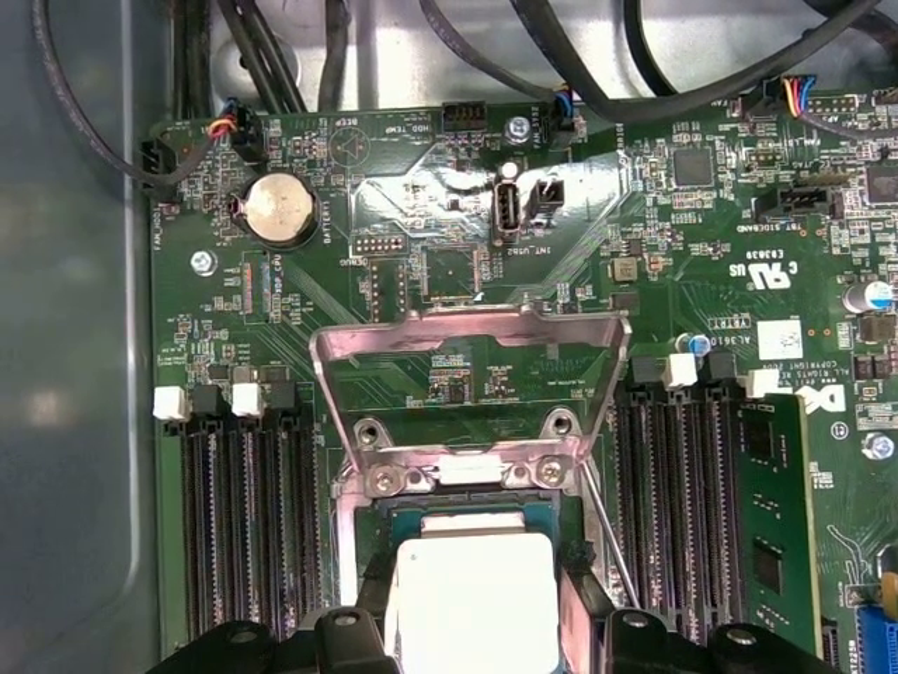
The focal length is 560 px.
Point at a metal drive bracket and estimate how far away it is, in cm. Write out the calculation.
Pixel: (543, 462)
Edge pixels: (328, 406), (611, 392)
Size in the image = sqrt((611 - 328)^2 + (406 - 392)^2) = 283 px
Physical size: about 8.3 cm
Distance = focal length * physical size / size in the image = 560 * 8.3 / 283 = 16.4 cm
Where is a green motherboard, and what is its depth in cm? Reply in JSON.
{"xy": [719, 228], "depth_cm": 16.7}
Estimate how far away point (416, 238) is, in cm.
16.6
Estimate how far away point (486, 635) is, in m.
0.15
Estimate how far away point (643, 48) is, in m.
0.17
